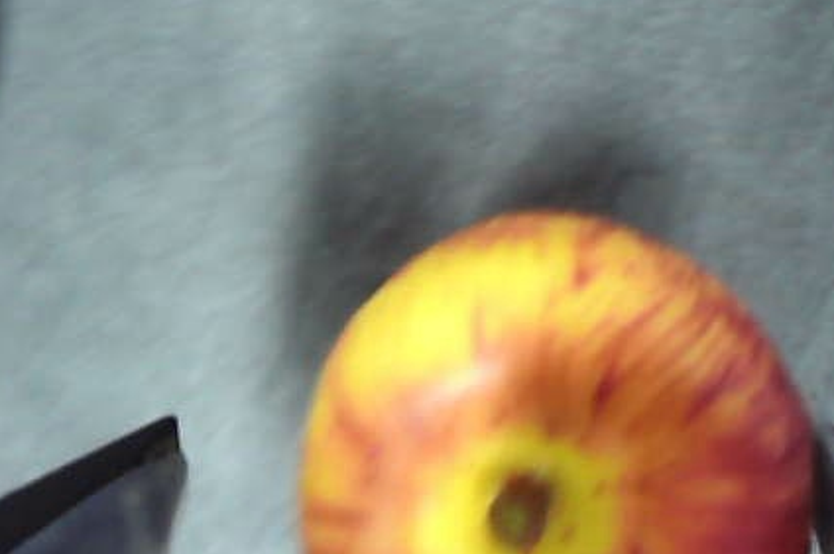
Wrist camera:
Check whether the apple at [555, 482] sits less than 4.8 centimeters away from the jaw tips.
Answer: yes
